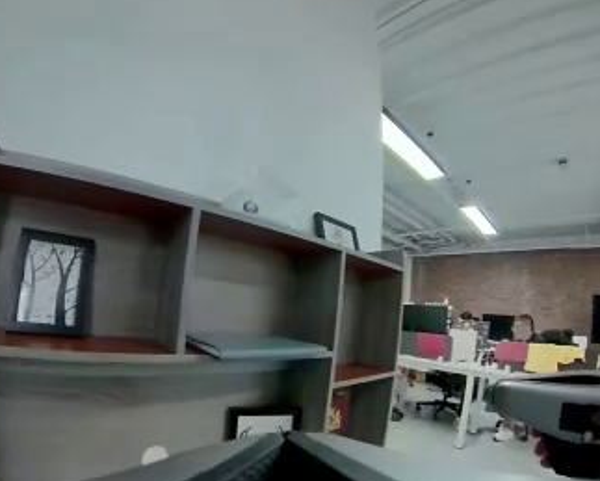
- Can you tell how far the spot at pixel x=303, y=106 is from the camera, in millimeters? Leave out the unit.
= 749
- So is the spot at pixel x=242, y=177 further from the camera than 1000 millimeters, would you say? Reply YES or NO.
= NO.
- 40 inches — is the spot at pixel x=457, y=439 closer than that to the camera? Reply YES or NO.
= NO.
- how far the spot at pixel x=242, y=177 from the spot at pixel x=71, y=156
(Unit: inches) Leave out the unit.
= 13
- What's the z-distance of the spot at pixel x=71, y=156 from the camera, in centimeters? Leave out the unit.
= 38
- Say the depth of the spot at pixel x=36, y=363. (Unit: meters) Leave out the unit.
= 0.29
